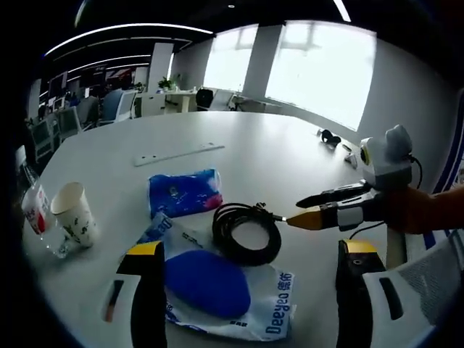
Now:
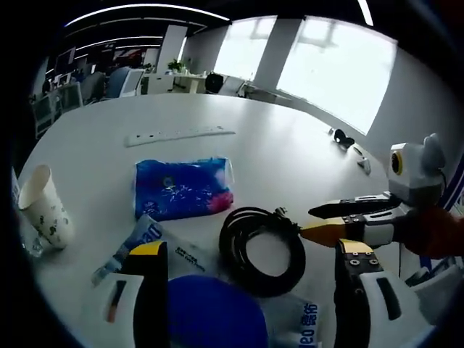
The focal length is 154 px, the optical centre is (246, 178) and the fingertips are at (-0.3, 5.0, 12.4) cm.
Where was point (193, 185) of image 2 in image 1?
[192, 191]
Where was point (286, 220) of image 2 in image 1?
[264, 211]
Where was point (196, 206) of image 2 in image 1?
[196, 206]
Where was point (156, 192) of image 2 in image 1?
[164, 198]
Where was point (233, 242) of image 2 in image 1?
[222, 229]
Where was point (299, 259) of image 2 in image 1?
[276, 237]
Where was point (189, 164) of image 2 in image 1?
[188, 176]
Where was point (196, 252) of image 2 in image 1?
[197, 235]
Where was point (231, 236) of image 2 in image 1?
[220, 225]
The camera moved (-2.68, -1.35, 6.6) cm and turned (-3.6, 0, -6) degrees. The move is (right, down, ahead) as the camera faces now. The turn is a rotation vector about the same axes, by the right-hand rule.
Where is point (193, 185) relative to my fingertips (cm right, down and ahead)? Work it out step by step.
Match in image 1: (192, 191)
Lens distortion: small
With the camera's turn undone = (192, 191) rotated by (3.6, 0, 6) degrees = (192, 176)
Shift in y = 176 − 185 = -9 px, too small to triangulate
Depth by eye ≈ 20.1 cm
Right of the camera ≈ -7.2 cm
Down from the camera ≈ 0.9 cm
From the fingertips = (right, down, depth) − fingertips = (-7.2, 0.9, 20.1) − (-0.3, 5.0, 12.4) = (-6.9, -4.1, 7.7) cm
Would the fingertips close on that exact spot? no
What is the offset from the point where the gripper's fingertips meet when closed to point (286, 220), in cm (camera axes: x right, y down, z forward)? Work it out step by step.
Match in image 1: (264, 211)
Lens distortion: too large to triangulate
Depth by eye ≈ 19.5 cm
Right of the camera ≈ 5.4 cm
Down from the camera ≈ 5.6 cm
From the fingertips = (right, down, depth) − fingertips = (5.4, 5.6, 19.5) − (-0.3, 5.0, 12.4) = (5.7, 0.6, 7.1) cm
Would the fingertips close on that exact spot? no
